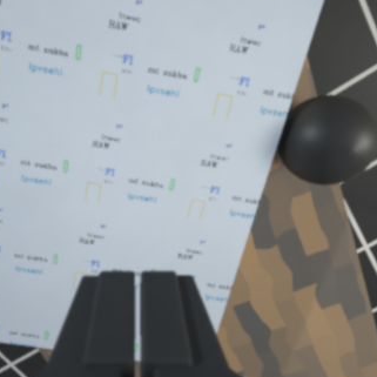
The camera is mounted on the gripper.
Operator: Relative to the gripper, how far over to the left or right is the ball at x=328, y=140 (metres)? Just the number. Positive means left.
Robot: -0.080
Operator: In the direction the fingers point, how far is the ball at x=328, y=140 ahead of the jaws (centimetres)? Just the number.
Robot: 7.4
